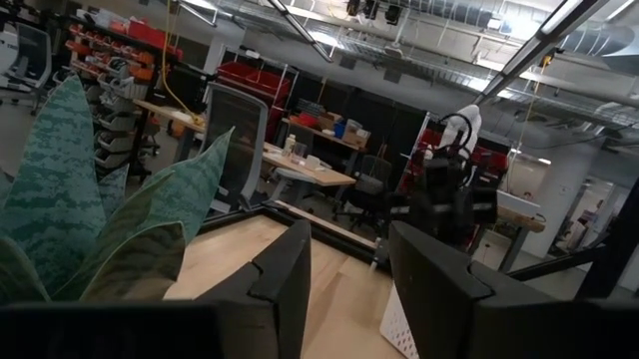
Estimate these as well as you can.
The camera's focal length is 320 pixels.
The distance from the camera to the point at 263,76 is 5.09m.
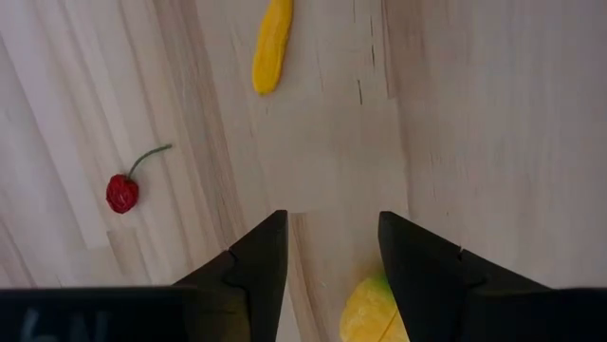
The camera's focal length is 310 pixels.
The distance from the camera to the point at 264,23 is 0.18m.
